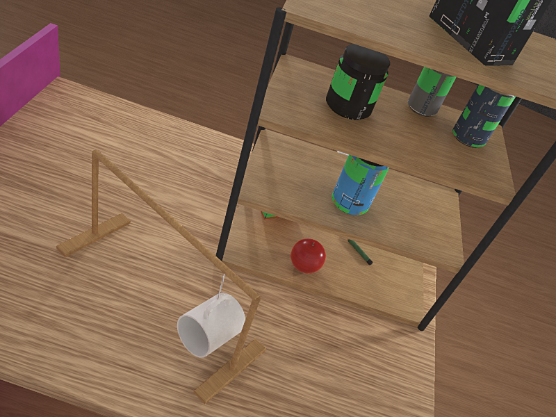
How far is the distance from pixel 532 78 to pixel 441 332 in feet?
4.624

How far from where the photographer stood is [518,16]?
2.475ft

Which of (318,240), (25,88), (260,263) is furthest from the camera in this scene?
(25,88)

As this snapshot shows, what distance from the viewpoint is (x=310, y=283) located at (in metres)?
1.171

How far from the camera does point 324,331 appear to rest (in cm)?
110.8

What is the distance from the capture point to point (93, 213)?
108.6 cm

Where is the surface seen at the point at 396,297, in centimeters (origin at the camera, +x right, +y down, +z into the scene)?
(26.4, 19.9, 120.0)

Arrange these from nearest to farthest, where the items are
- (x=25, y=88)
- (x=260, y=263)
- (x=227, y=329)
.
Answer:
1. (x=227, y=329)
2. (x=260, y=263)
3. (x=25, y=88)

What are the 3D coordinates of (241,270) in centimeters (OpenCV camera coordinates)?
(-7.9, 13.5, 116.7)

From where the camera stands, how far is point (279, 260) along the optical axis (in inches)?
47.10

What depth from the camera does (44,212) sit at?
115.4 centimetres

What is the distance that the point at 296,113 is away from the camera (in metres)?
0.938

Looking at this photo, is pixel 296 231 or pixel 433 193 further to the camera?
pixel 296 231

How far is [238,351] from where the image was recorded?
0.936m

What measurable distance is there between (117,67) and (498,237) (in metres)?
2.060

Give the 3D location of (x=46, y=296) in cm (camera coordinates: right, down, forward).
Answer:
(-43.7, 16.6, 101.4)

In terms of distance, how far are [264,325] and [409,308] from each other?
334 millimetres

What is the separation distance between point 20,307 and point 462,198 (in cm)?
219.4

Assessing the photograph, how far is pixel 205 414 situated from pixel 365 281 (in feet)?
1.551

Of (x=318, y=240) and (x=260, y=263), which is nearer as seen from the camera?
(x=260, y=263)

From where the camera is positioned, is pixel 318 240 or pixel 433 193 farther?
pixel 318 240

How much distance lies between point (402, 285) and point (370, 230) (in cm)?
24.6

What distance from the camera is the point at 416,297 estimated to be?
1215mm
